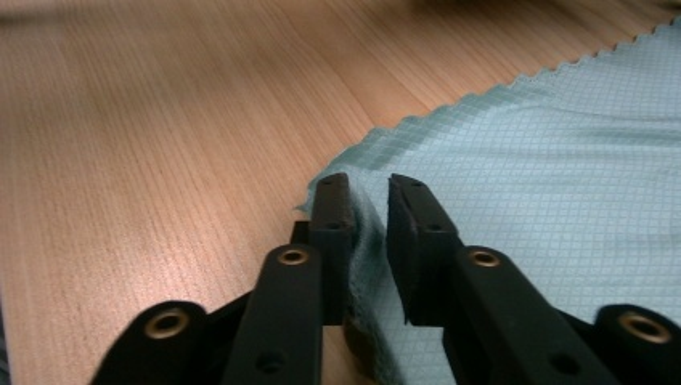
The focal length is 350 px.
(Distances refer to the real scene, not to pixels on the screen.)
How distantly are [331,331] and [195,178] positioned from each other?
0.232 ft

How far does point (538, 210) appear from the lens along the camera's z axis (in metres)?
0.10

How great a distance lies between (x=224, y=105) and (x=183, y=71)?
0.087 ft

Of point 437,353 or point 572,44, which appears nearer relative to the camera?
point 437,353

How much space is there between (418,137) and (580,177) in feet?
0.17

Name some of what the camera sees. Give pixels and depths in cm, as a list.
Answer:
- cloth (548, 169): 11.0 cm

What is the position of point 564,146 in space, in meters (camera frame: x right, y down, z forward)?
(0.076, -0.015, 0.117)

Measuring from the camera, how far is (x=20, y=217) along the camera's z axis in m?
0.11

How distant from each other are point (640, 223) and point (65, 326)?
16.7 cm

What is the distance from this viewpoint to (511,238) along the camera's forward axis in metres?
0.10

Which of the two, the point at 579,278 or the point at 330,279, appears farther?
the point at 579,278

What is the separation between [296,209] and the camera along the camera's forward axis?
116 millimetres

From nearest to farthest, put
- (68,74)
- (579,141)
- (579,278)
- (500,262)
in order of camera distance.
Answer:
(500,262), (579,278), (579,141), (68,74)

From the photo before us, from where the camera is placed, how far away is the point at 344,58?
0.498ft

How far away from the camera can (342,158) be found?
10.9 centimetres

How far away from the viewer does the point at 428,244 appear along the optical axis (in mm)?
72

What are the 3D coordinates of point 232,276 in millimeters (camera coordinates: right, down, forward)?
(-32, 25, 105)

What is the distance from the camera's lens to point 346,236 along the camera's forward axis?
72 mm
